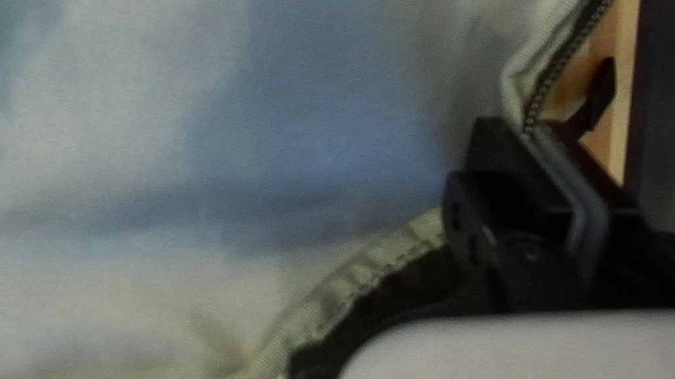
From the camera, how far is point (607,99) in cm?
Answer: 47.9 cm.
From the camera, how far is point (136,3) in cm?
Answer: 14.3 cm.
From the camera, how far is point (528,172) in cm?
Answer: 13.5 cm.
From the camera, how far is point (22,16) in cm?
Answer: 14.4 cm.
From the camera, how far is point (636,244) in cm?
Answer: 12.7 cm.
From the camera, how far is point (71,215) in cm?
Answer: 15.7 cm.
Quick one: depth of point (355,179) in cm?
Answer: 16.6 cm.
